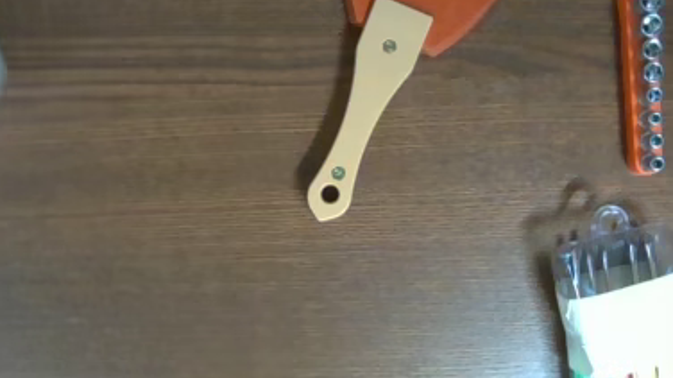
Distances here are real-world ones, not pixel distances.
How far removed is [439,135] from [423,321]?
113mm

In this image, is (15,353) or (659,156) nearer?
(659,156)

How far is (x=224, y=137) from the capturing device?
0.349 meters

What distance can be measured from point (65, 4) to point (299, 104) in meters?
0.149

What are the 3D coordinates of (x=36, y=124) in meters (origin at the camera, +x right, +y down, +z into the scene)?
(-0.178, -0.038, 0.350)

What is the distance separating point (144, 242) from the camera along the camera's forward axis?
351 mm

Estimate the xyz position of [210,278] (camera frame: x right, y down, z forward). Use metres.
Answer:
(-0.076, 0.055, 0.351)

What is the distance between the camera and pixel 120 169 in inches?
13.78

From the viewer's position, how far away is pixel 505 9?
34.6 cm

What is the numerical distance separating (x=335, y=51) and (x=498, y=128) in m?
0.107

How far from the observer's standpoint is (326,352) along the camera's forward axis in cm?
35.2

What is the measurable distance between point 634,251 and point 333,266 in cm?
17.7

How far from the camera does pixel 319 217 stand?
33.5cm

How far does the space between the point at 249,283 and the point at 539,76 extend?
8.41 inches

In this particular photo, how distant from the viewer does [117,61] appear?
1.144 feet

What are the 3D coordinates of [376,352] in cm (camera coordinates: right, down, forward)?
(2.5, 10.0, 35.2)

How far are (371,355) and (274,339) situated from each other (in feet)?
0.197

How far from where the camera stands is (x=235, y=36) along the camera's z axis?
0.348 meters

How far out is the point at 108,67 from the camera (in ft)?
1.145
